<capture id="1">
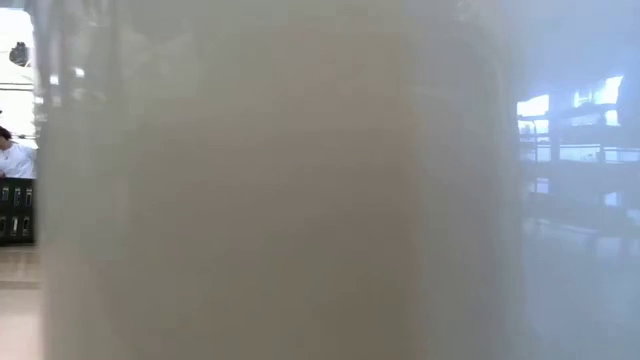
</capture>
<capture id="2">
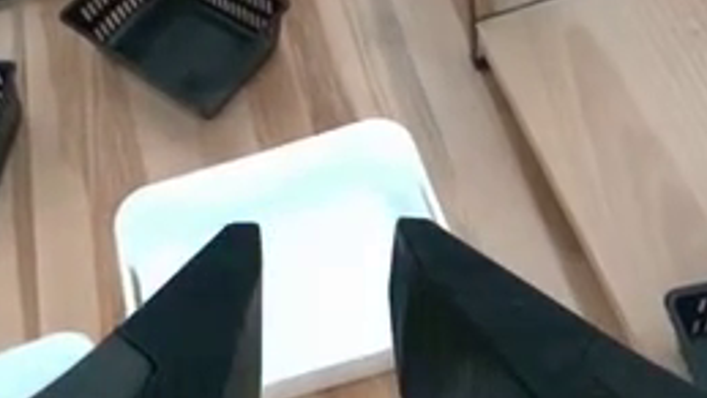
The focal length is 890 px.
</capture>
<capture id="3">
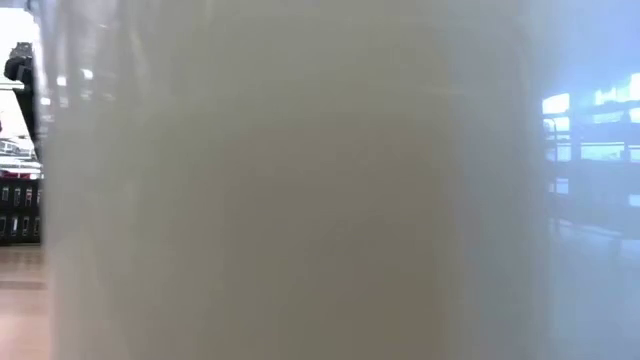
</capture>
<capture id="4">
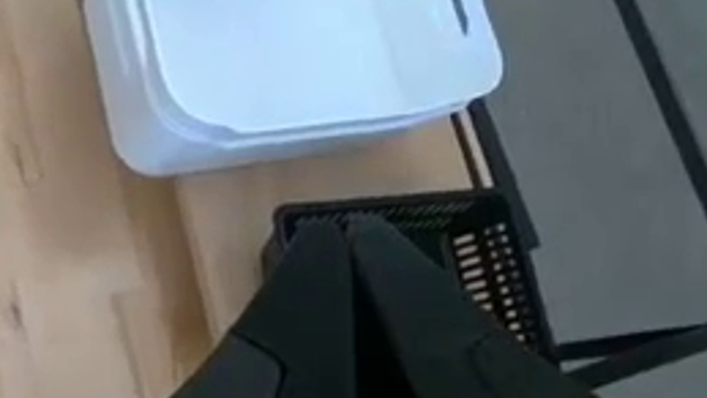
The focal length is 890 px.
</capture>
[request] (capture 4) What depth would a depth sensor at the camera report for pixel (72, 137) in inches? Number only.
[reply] 19.8
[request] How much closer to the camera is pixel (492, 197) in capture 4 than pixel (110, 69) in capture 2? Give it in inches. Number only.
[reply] 7.5
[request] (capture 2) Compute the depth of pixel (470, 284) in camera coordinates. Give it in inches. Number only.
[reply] 3.5
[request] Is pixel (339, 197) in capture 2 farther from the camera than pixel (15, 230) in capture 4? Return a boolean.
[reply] True
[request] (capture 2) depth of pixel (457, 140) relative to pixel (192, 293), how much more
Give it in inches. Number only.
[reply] 22.4
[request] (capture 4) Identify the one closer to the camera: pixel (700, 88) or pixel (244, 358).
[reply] pixel (244, 358)
